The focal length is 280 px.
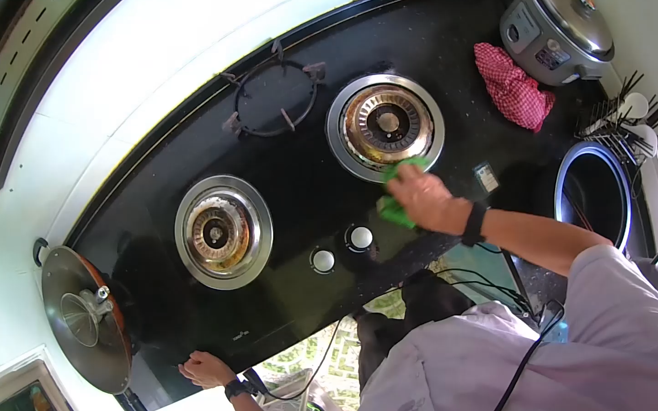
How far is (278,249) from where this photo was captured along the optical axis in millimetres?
1486

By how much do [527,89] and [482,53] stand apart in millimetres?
134

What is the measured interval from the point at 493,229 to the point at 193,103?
2.079 ft

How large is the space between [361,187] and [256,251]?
2.184 feet

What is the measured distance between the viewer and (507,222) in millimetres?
327

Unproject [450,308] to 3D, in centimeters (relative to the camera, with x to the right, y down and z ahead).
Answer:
(25.0, 21.4, 51.6)

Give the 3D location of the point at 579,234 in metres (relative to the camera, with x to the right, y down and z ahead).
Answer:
(0.314, 0.031, 0.247)

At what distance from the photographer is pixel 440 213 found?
1.349ft

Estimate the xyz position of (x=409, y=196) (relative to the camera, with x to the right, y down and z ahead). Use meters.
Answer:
(0.127, -0.016, 0.433)

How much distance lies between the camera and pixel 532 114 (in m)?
0.477

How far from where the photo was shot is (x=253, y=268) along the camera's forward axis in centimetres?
53.4

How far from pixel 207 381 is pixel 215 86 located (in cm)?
64.8

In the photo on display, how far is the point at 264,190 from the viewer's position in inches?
51.79

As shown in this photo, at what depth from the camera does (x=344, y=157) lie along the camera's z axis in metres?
0.533

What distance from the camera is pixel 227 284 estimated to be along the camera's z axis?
0.530 meters

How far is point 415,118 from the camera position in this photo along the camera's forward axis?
1.643ft
